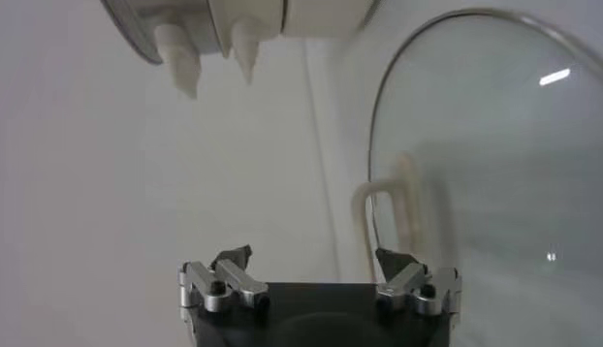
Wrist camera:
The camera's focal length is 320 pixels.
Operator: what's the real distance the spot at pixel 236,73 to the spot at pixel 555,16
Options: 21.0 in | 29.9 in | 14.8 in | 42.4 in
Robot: 21.0 in
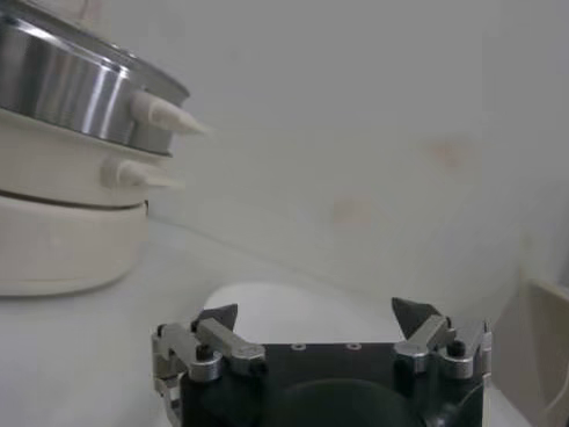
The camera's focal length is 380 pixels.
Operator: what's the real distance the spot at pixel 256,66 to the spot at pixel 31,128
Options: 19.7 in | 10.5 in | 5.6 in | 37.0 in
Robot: 19.7 in
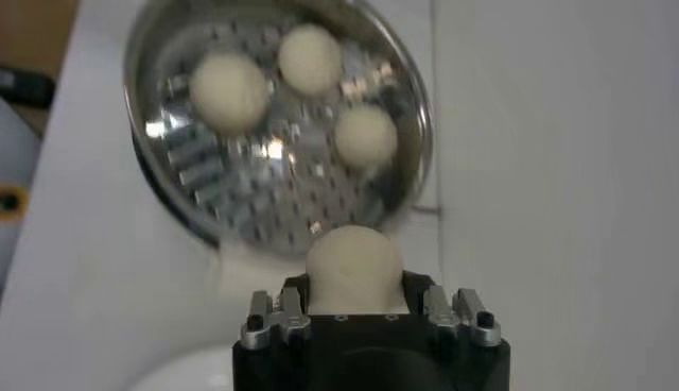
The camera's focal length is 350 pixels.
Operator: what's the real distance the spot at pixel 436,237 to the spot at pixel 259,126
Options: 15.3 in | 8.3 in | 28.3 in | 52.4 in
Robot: 15.3 in
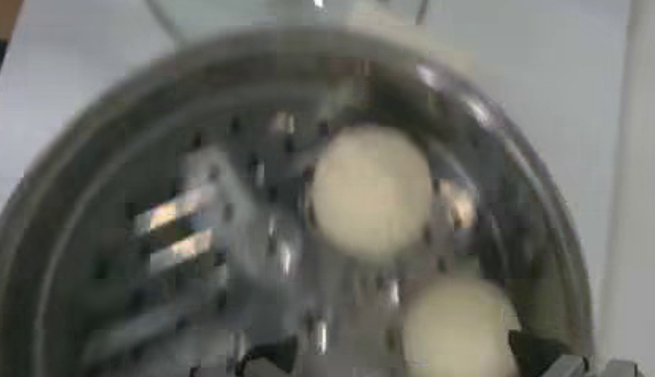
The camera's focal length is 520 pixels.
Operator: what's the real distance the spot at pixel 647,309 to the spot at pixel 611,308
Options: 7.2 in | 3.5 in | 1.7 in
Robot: 1.7 in
